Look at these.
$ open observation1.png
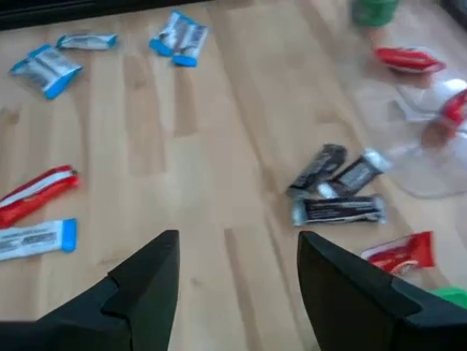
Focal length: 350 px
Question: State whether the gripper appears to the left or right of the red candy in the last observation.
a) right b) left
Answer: a

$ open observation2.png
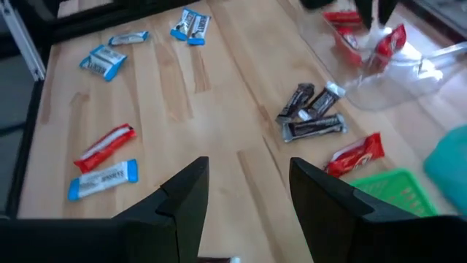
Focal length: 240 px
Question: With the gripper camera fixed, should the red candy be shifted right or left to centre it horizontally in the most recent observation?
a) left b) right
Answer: a

